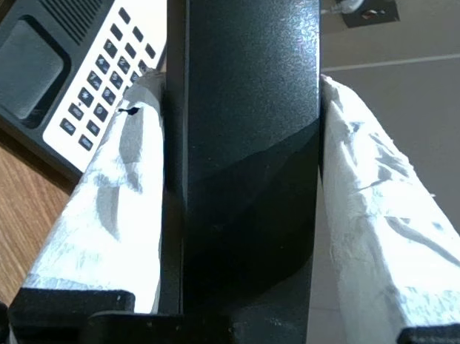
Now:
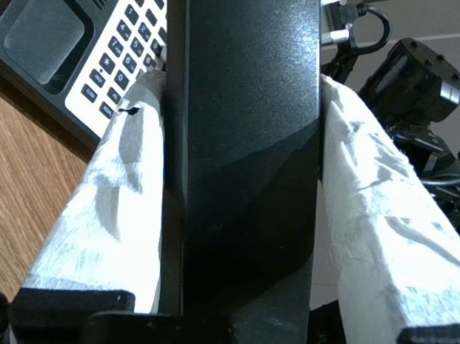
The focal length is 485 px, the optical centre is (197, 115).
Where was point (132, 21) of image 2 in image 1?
[111, 55]
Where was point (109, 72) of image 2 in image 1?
[88, 105]
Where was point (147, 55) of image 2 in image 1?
[127, 87]
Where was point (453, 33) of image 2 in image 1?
[437, 56]
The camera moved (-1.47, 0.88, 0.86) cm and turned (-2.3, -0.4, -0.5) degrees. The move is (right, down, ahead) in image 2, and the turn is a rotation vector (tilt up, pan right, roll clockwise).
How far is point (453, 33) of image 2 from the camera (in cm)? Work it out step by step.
In image 1: (437, 56)
Lens distortion: small
Without the rotation = (437, 56) rotated by (2.3, 0.4, 0.5) degrees = (443, 38)
Disparity in x = 443 - 453 = -10 px
Pixels from centre = 443 - 197 = 246 px
Depth = (focal length * move right - pixels from centre * move ahead) / disparity = (485 * (-1.47) - 246 * 0.86) / (-10) = (-712.95 - 211.56) / (-10) = -924.51 / (-10) = 92.5 cm
